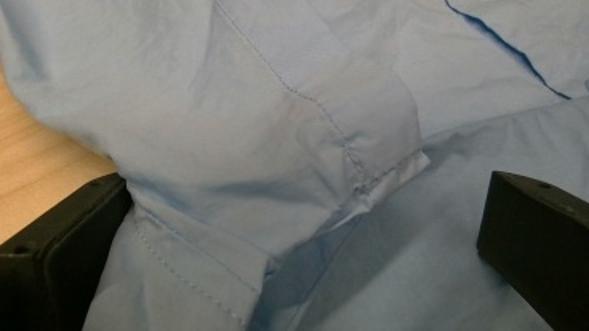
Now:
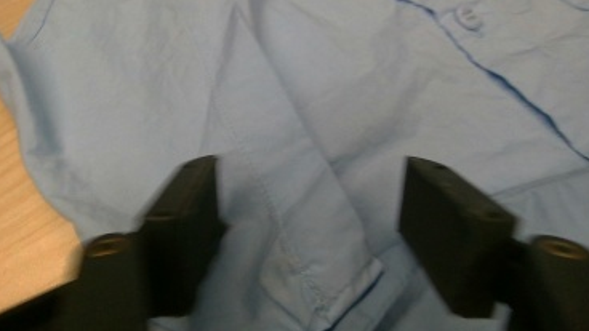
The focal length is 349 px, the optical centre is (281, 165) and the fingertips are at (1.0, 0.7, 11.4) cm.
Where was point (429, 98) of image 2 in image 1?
[407, 35]
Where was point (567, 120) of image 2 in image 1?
[542, 59]
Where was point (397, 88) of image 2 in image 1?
[376, 23]
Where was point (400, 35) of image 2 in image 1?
out of view
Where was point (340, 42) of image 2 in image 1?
out of view
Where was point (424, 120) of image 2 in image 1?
[402, 55]
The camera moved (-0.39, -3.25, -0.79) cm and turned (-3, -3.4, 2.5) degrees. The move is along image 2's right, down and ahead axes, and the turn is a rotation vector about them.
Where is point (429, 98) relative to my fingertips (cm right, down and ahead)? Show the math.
Same point in image 1: (407, 35)
Lens distortion: small
With the camera's turn undone = (407, 35) rotated by (3, 3.4, -2.5) degrees = (428, 4)
Shift in y = 4 - 98 = -94 px
Pixels from centre = 4 - 165 = -161 px
Depth = (focal length × move down - pixels from centre × move ahead) / shift = (349 × (-3.25) - (-161) × (-0.79)) / (-94) = (-1134.25 - 127.19) / (-94) = -1261.44 / (-94) = 13.4 cm
Right of the camera = (x - centre x) × depth / focal length = (429 - 281) × 13.4 / 349 = 5.7 cm
Down from the camera = (y - centre y) × depth / focal length = (98 - 165) × 13.4 / 349 = -2.6 cm
Offset = (right, down, depth) - fingertips = (5.7, -2.6, 13.4) - (1.0, 0.7, 11.4) = (4.7, -3.3, 2.0) cm
Between the fingers? no
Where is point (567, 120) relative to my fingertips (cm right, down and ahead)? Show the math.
Same point in image 1: (542, 59)
Lens distortion: small
With the camera's turn undone = (542, 59) rotated by (3, 3.4, -2.5) degrees = (576, 20)
Shift in y = 20 - 120 = -100 px
Pixels from centre = 20 - 165 = -145 px
Depth = (focal length × move down - pixels from centre × move ahead) / shift = (349 × (-3.25) - (-145) × (-0.79)) / (-100) = (-1134.25 - 114.55) / (-100) = -1248.8 / (-100) = 12.5 cm
Right of the camera = (x - centre x) × depth / focal length = (567 - 281) × 12.5 / 349 = 10.2 cm
Down from the camera = (y - centre y) × depth / focal length = (120 - 165) × 12.5 / 349 = -1.6 cm
Offset = (right, down, depth) - fingertips = (10.2, -1.6, 12.5) - (1.0, 0.7, 11.4) = (9.2, -2.3, 1.1) cm
Between the fingers? no
